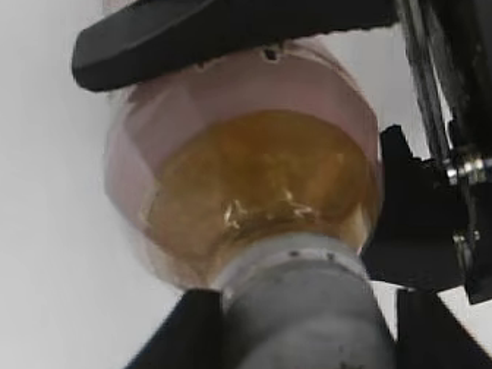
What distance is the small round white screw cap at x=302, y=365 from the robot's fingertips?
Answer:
1.3 cm.
